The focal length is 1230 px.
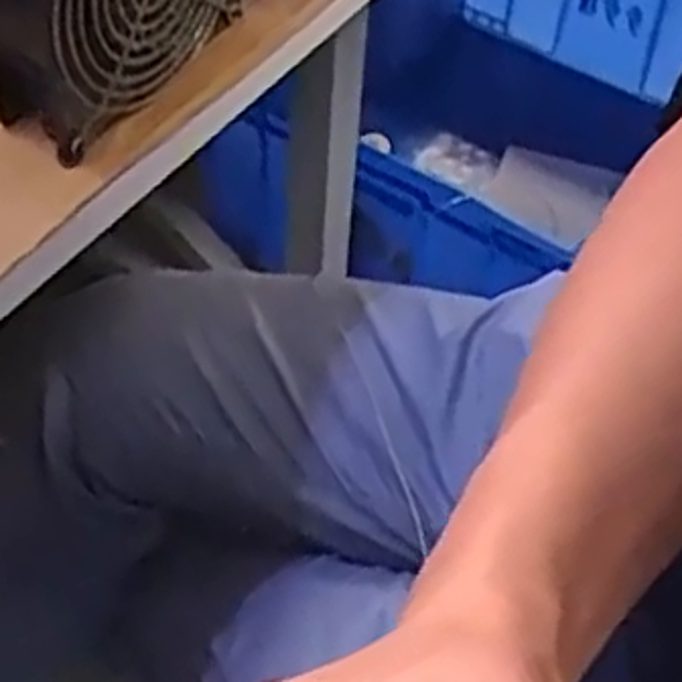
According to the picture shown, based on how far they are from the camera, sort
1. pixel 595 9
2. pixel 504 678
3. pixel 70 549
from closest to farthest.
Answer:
pixel 504 678, pixel 70 549, pixel 595 9

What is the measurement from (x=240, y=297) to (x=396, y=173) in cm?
43.4

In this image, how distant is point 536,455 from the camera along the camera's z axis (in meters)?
0.32

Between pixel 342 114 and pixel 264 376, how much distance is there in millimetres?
253

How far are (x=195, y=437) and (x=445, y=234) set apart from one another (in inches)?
17.72

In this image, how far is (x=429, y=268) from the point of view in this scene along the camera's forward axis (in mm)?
1087

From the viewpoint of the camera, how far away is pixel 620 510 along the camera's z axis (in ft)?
1.06

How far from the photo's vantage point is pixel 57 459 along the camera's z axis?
721 millimetres

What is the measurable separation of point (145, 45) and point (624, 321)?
0.22 metres

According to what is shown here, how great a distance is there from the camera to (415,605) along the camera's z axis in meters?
0.29

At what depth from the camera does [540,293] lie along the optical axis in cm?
61.6

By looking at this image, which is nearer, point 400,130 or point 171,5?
point 171,5

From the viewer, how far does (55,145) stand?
47.5 cm

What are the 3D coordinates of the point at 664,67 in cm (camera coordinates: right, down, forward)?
(35.5, -30.1, 138.1)

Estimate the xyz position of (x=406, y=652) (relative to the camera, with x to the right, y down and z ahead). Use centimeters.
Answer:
(1.4, 6.6, 26.2)

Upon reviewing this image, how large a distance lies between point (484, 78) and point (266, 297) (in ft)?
2.96

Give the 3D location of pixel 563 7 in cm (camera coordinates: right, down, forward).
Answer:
(24.8, -37.4, 139.6)

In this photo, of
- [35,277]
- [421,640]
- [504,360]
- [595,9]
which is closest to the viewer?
[421,640]

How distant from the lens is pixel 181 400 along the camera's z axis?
680 millimetres

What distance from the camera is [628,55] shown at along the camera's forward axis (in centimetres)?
140.2

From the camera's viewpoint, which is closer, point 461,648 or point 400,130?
point 461,648

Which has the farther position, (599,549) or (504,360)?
(504,360)

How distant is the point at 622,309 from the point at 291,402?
1.052 feet
